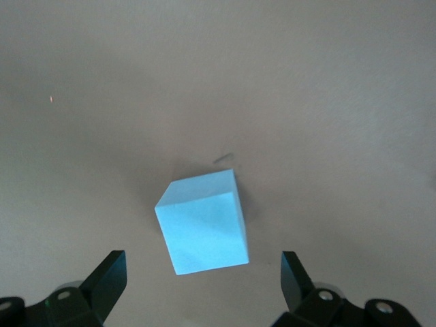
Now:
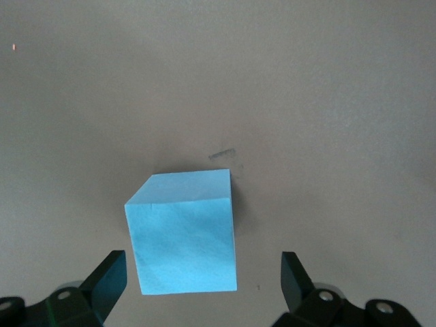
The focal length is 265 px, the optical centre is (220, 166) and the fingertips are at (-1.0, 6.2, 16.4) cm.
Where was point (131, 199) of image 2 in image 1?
[158, 203]
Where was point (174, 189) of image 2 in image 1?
[189, 191]
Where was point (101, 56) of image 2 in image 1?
[116, 94]
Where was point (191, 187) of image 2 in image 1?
[202, 187]
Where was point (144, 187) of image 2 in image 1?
[166, 192]
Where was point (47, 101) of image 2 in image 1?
[80, 136]
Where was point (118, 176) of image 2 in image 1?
[145, 185]
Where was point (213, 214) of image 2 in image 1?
[221, 206]
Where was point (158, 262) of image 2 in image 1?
[185, 248]
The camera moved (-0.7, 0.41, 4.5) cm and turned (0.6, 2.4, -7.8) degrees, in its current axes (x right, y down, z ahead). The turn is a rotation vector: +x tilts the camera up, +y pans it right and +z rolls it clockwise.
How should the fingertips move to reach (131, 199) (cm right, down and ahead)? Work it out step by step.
Match in image 1: (158, 203)
Lens distortion: small, but the shift is too small to rely on once the turn is undone
Depth: about 14.8 cm
Right of the camera = (x - centre x) * depth / focal length = (131 - 220) * 14.8 / 265 = -5.0 cm
Down from the camera = (y - centre y) * depth / focal length = (199 - 166) * 14.8 / 265 = 1.8 cm
From the fingertips = (right, down, depth) - fingertips = (-5.0, 1.8, 14.8) - (-1.0, 6.2, 16.4) = (-4.0, -4.4, -1.6) cm
Between the fingers? no
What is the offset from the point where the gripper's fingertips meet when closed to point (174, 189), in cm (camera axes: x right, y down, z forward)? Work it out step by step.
Match in image 1: (189, 191)
Lens distortion: small
Without the rotation = (189, 191) rotated by (-0.6, -2.4, 7.8) degrees = (174, 189)
Disparity in x = 174 - 174 = 0 px, too small to triangulate
Depth: about 16.3 cm
Right of the camera = (x - centre x) * depth / focal length = (174 - 220) * 16.3 / 265 = -2.8 cm
Down from the camera = (y - centre y) * depth / focal length = (189 - 166) * 16.3 / 265 = 1.4 cm
From the fingertips = (right, down, depth) - fingertips = (-2.8, 1.4, 16.3) - (-1.0, 6.2, 16.4) = (-1.8, -4.8, -0.1) cm
Between the fingers? no
